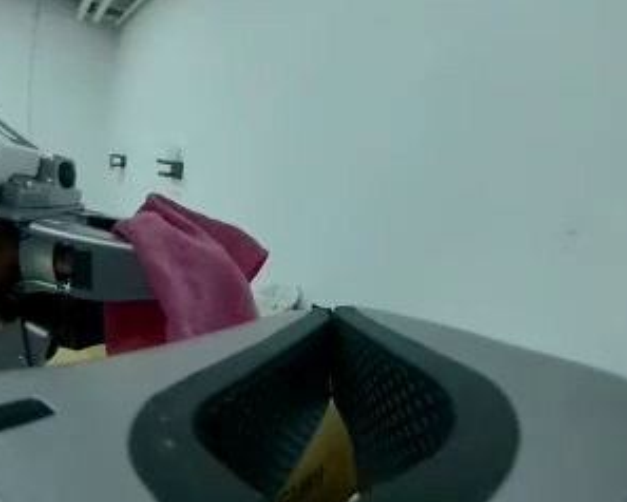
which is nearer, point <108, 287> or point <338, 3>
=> Point <108, 287>.
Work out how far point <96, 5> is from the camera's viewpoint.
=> 2357mm.
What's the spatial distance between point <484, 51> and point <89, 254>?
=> 822mm.
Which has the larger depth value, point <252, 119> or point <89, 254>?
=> Point <252, 119>.
